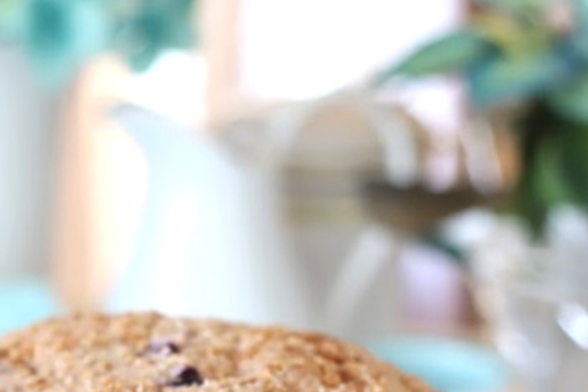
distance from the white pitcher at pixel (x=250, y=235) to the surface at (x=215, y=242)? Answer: 0.018 m
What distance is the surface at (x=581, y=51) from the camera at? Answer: 1.111 m
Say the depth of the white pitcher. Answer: 1.063 m
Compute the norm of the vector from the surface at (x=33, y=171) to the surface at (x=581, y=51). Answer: 0.313 m
